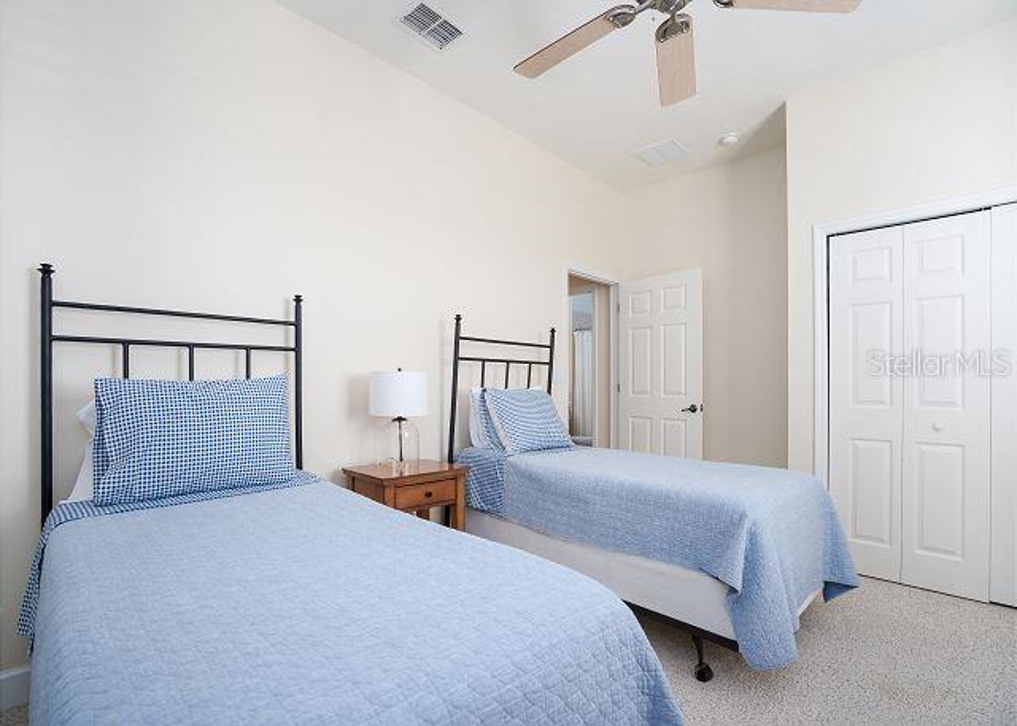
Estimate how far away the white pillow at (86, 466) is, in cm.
173.9
